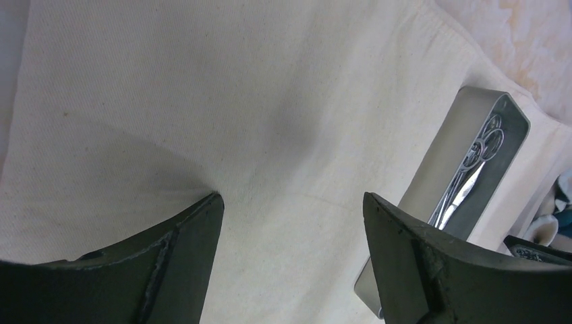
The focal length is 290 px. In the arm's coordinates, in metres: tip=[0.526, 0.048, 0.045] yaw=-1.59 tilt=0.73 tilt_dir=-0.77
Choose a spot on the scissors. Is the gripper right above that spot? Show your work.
Scissors: pixel (485, 146)
Going straight down, the gripper lands at: (274, 187)
Error right in the picture: about 0.182 m
Error up in the picture: about 0.000 m
Picture right, in the arm's axes = (cos(yaw), sin(yaw)) = (cos(-1.59), sin(-1.59)) = (-0.019, -1.000)
Picture up, in the arm's axes = (-sin(yaw), cos(yaw)) = (1.000, -0.019)
Move = error right * picture right + error up * picture up = 0.182 * (-0.019, -1.000) + 0.000 * (1.000, -0.019) = (-0.003, -0.182) m
Goal = tip + move = (0.526, 0.048) + (-0.003, -0.182) = (0.523, -0.134) m
Length of the move = sqrt((-0.003)^2 + (-0.182)^2) = 0.182 m
Lined up (within 0.02 m)? 0.182 >= 0.02, so no
